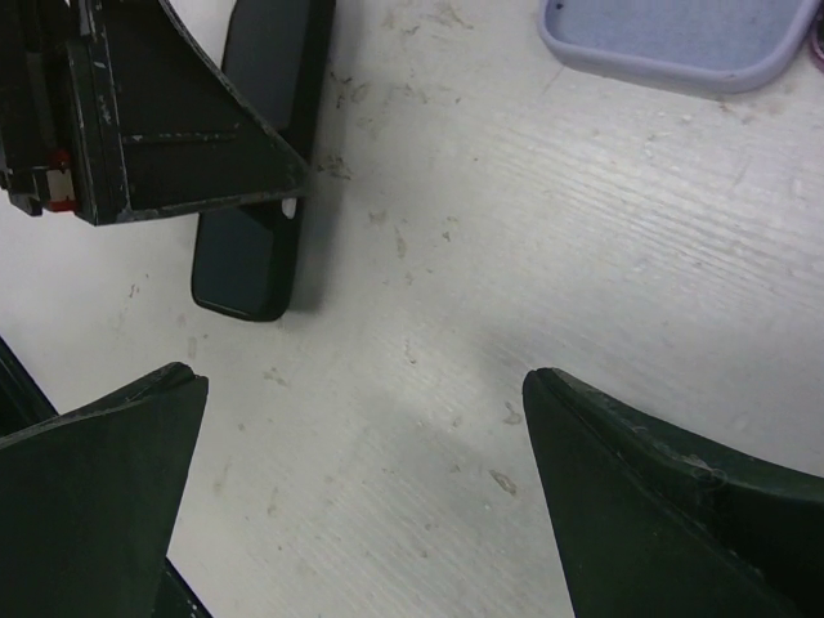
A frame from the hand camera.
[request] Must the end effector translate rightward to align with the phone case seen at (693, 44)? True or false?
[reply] True.
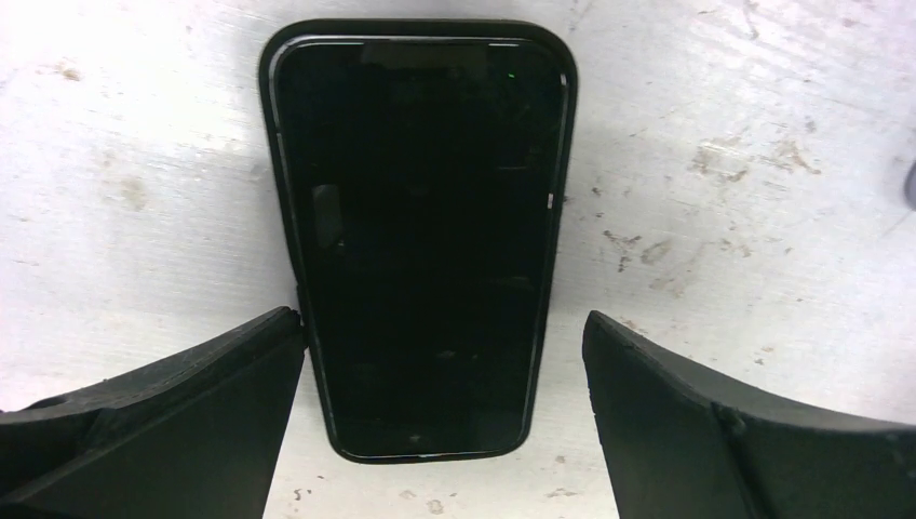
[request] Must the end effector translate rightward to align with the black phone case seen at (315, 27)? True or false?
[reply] False.
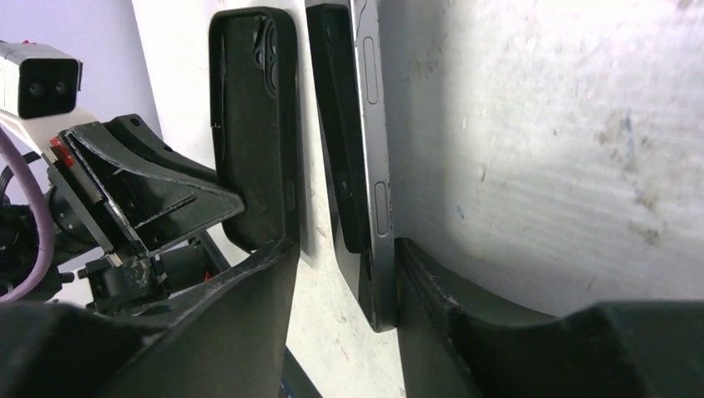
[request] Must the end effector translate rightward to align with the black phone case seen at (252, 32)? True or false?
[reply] False.
